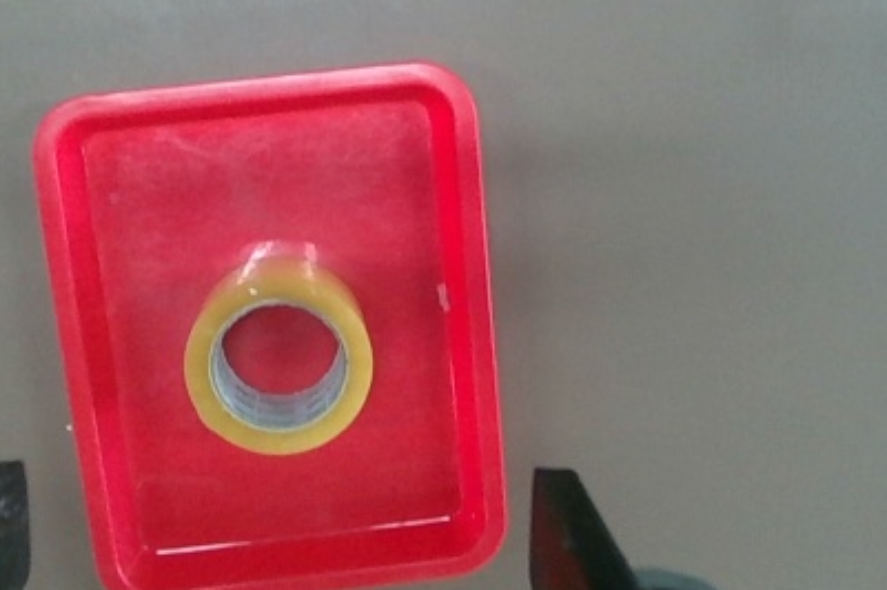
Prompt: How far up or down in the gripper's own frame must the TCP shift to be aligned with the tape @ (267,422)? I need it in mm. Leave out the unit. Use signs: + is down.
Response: 132

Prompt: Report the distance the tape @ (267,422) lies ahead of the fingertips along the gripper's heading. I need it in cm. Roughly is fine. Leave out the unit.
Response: 35

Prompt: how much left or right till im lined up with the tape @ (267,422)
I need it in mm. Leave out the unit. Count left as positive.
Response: 33

